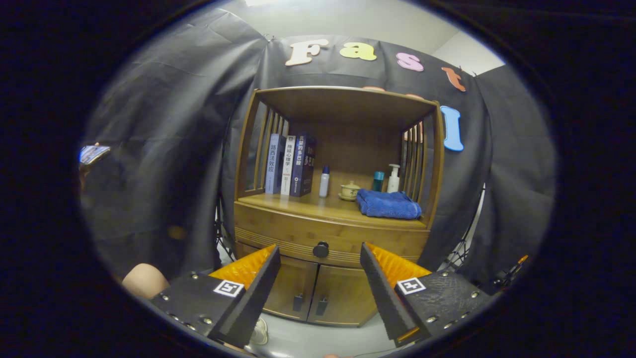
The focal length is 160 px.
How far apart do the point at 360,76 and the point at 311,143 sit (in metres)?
0.512

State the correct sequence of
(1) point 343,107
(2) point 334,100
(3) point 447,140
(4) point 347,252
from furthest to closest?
(3) point 447,140 → (1) point 343,107 → (2) point 334,100 → (4) point 347,252

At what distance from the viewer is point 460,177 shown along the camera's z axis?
657 mm

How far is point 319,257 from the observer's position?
37.1 cm

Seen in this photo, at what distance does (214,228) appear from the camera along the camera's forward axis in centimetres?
69.6

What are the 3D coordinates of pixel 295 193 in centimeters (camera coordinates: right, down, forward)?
(-9.3, 3.2, 58.5)

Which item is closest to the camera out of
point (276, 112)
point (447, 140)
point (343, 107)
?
point (343, 107)

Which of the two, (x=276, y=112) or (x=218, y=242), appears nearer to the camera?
(x=276, y=112)

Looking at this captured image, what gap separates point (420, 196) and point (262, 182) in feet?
1.756

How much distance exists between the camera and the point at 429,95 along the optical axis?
605 millimetres

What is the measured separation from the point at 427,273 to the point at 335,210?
378 millimetres

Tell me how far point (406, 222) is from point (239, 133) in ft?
2.726

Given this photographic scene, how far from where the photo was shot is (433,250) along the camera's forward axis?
738mm

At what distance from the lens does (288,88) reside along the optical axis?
39.4cm

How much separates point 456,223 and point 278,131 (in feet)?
3.664

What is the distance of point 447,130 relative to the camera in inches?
25.08

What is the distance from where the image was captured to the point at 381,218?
0.398 m

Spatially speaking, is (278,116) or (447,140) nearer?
(278,116)

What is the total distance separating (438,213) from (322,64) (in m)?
1.133

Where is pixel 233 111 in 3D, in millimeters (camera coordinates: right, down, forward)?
(-471, -458, 693)

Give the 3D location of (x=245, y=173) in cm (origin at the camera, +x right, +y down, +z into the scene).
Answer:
(-22.5, -4.0, 44.5)

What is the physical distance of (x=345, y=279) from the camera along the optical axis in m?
0.364

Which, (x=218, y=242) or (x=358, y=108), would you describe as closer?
(x=358, y=108)
